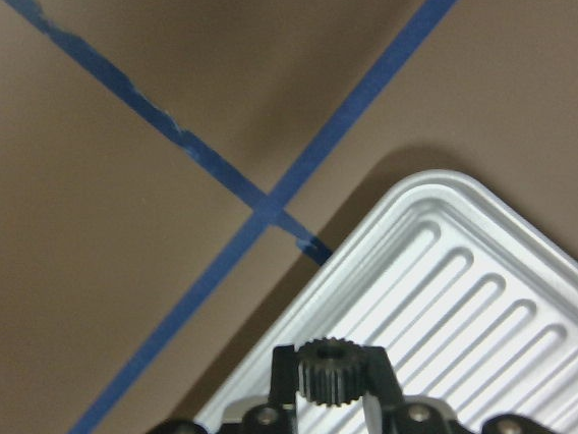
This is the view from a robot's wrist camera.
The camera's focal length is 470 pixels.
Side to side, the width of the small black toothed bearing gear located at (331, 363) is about 2.0 cm.
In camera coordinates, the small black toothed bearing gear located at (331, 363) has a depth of 14.3 cm.
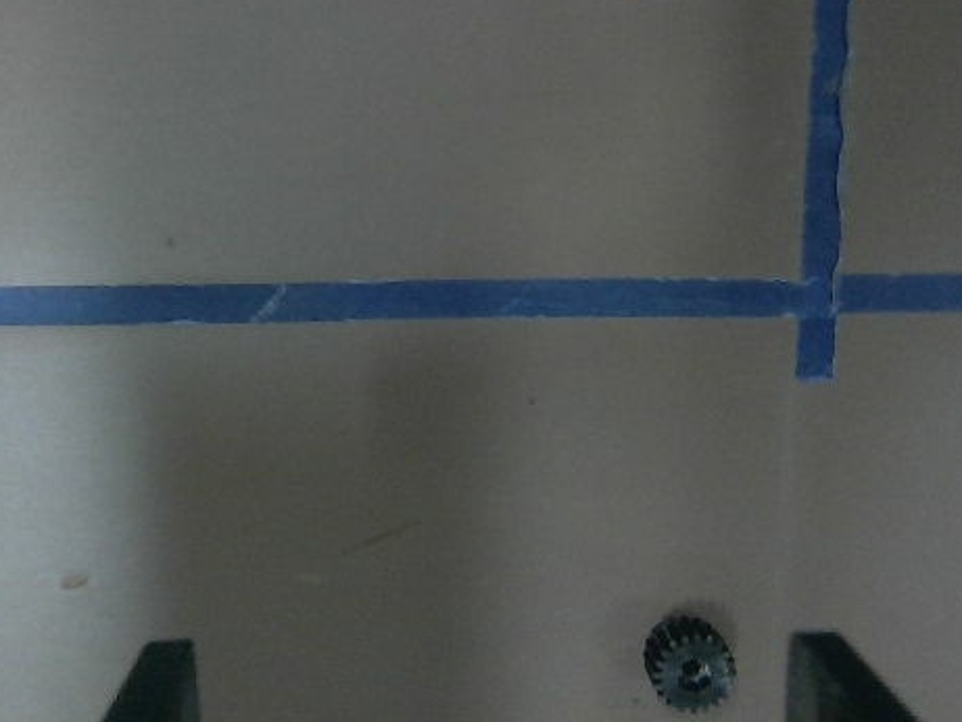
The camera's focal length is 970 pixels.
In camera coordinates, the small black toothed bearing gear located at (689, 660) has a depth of 25.5 cm.
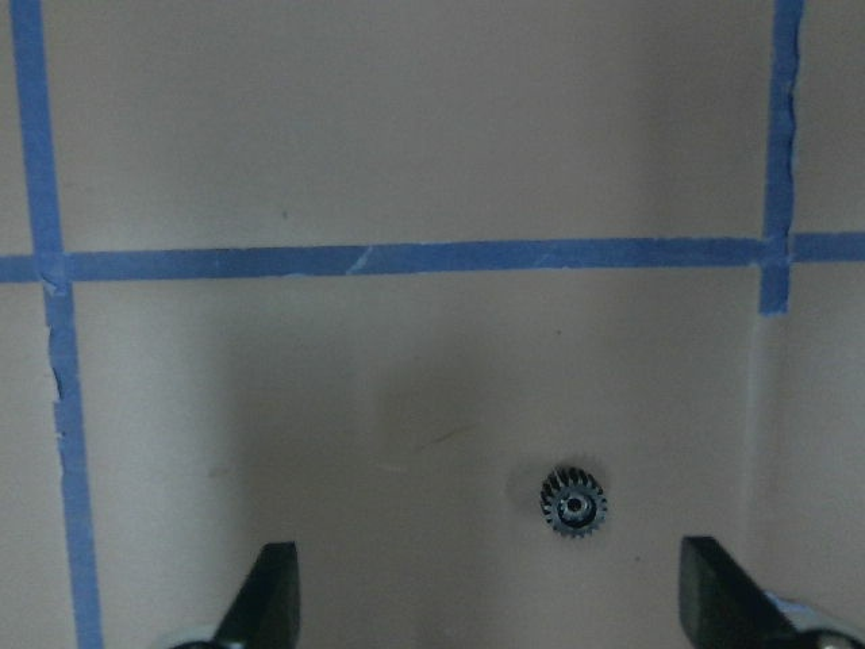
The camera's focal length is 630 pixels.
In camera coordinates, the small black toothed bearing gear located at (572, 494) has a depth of 21.7 cm.
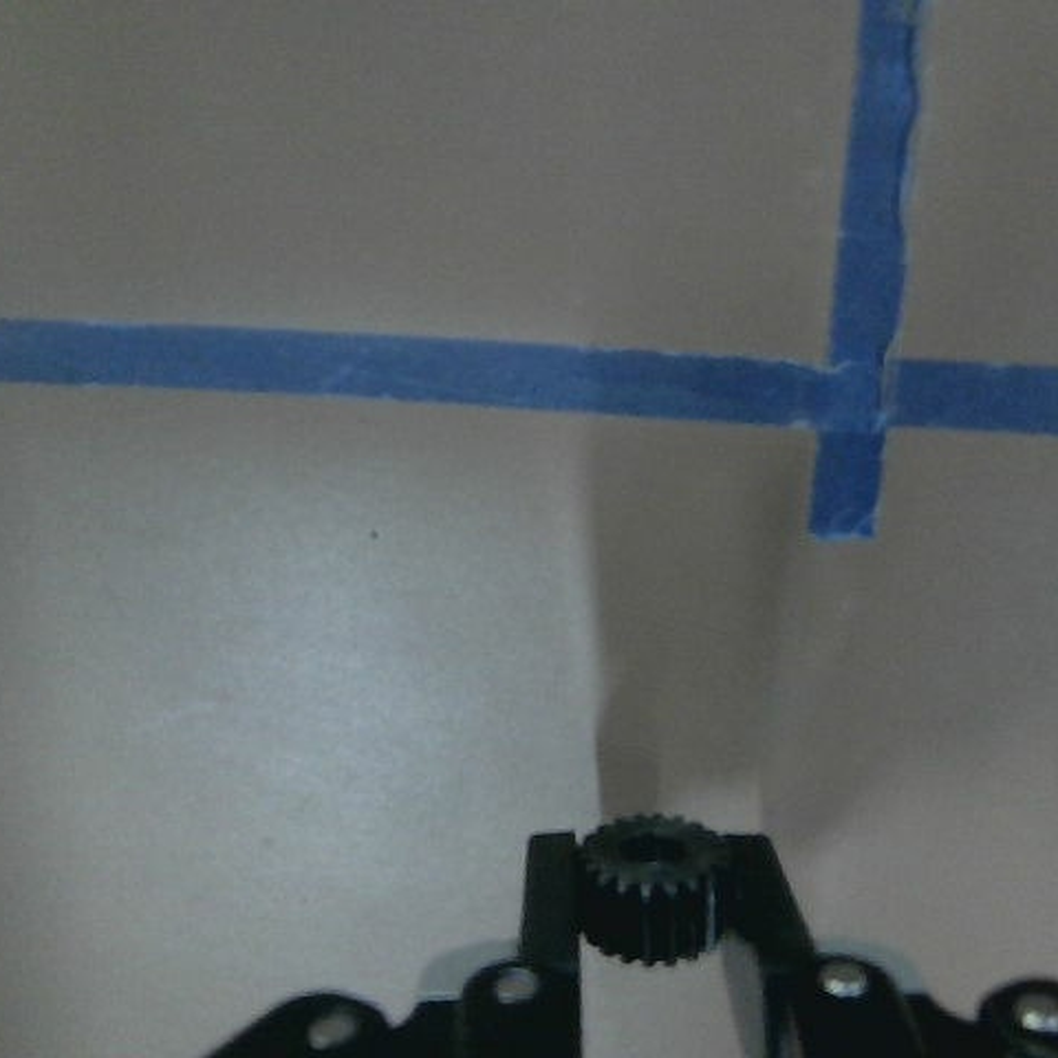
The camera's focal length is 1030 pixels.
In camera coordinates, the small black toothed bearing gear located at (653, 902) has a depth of 13.5 cm.
